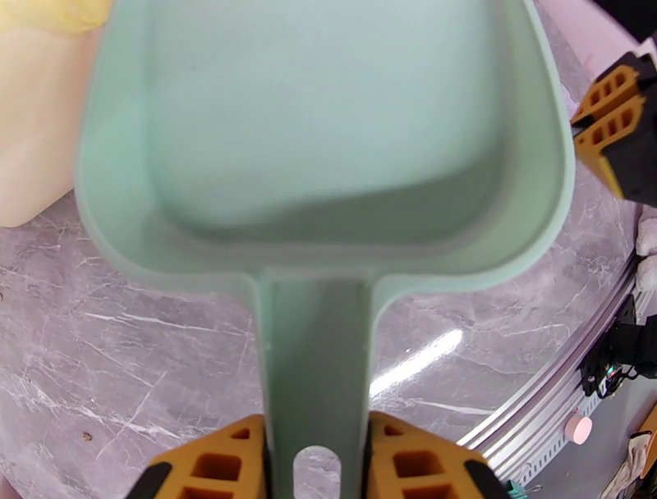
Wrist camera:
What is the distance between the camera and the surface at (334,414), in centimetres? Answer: approx. 7.0 cm
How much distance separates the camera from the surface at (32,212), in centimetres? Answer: approx. 22.8 cm
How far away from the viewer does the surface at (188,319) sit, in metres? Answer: approx. 0.265 m
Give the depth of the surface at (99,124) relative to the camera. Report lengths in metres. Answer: approx. 0.075 m
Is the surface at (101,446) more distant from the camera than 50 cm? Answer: nope
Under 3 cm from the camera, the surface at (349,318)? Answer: nope
